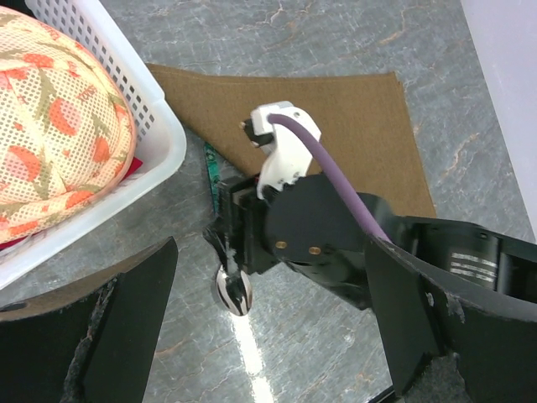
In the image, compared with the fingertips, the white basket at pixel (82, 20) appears higher.
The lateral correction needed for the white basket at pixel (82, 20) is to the left.
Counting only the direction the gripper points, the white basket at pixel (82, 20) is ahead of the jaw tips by 229 millimeters.
